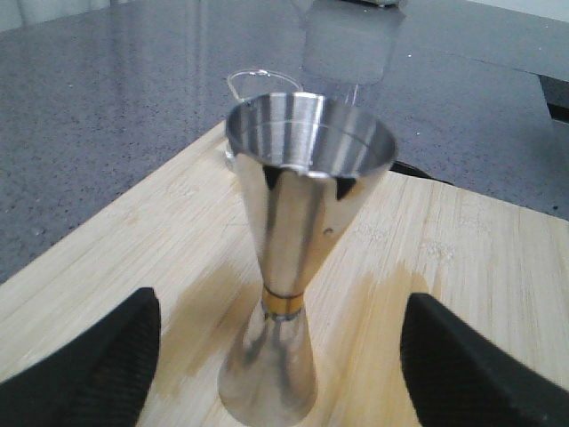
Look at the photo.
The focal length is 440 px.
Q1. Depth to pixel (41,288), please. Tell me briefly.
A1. About 203 mm.

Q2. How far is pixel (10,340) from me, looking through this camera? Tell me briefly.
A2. Approximately 179 mm.

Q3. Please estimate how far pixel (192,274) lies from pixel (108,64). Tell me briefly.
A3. Just about 341 mm.

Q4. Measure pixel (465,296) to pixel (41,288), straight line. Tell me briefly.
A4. Best guess: 213 mm.

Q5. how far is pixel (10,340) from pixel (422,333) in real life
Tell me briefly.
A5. Around 165 mm, point to point.

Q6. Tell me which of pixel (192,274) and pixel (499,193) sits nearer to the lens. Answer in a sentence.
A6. I'd say pixel (192,274).

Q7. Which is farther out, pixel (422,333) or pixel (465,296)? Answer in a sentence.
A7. Pixel (465,296) is farther.

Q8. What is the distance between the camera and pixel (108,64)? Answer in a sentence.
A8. It's 474 mm away.

